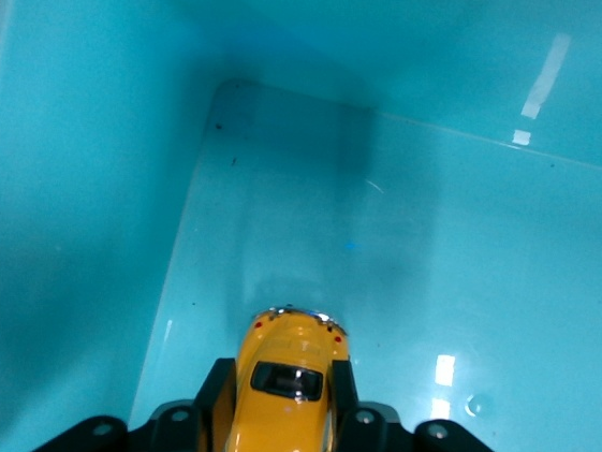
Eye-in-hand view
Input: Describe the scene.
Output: A black gripper holds a yellow toy car between its two fingers. Below and around it is the inside of a blue bin, which looks otherwise empty apart from a few specks and light reflections.
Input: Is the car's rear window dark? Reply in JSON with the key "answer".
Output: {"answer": "yes"}
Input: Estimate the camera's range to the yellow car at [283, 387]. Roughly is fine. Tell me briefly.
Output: The yellow car at [283, 387] sits about 14 centimeters away.
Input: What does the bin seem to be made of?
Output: Smooth plastic
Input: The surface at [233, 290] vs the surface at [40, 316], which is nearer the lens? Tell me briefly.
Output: The surface at [40, 316] is closest.
